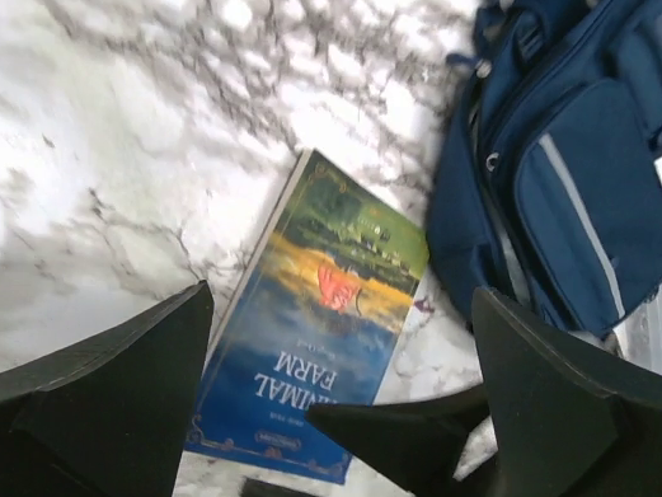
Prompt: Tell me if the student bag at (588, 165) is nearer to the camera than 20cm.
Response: no

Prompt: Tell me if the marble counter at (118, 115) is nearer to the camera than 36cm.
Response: yes

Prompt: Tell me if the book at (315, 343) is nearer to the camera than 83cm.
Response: yes

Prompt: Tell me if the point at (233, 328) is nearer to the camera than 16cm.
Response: no

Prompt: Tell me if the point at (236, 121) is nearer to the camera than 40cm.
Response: yes

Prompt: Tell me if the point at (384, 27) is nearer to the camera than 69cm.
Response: yes

